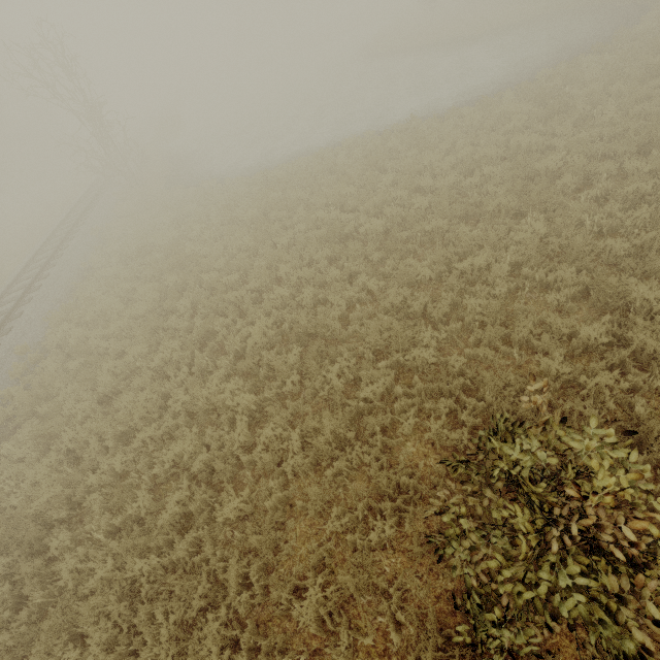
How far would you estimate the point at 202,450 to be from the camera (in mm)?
6480

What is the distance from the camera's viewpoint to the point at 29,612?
531cm

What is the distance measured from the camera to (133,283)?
12.4 meters

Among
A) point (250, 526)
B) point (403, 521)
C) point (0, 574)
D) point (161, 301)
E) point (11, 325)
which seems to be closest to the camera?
point (403, 521)

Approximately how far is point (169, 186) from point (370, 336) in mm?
21428

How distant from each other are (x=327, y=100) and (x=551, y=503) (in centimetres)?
2881

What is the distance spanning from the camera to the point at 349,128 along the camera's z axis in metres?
18.2

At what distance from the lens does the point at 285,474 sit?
18.8ft

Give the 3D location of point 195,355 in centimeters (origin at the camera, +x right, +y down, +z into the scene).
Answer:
(-327, 61, 802)

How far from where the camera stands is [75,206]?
75.0ft

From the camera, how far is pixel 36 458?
25.4ft

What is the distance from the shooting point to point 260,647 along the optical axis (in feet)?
14.0

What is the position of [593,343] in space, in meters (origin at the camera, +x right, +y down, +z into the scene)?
(4.24, 0.22, 5.31)

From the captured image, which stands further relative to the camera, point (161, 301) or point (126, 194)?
point (126, 194)

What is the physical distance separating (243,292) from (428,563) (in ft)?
24.0

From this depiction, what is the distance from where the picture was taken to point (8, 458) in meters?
7.78

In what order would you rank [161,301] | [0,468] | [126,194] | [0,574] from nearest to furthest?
1. [0,574]
2. [0,468]
3. [161,301]
4. [126,194]

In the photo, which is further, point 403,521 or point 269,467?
point 269,467

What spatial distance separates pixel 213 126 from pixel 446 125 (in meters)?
28.1

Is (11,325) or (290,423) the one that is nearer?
(290,423)

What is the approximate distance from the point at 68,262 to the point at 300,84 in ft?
96.6
